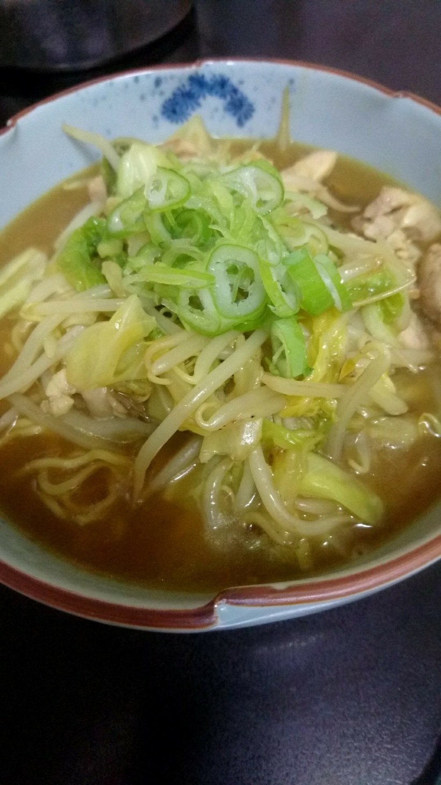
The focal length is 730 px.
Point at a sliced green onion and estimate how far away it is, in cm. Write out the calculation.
Position in the image: (175, 276)
Edge pixels: (138, 272), (214, 281)
Size in the image = sqrt((214 - 138)**2 + (281 - 272)**2) = 77 px
Physical size ~ 2.8 cm
Depth = focal length * physical size / size in the image = 730 * 2.8 / 77 = 26.5 cm
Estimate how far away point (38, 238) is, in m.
0.365
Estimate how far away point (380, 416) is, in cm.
30.0
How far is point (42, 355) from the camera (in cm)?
30.6
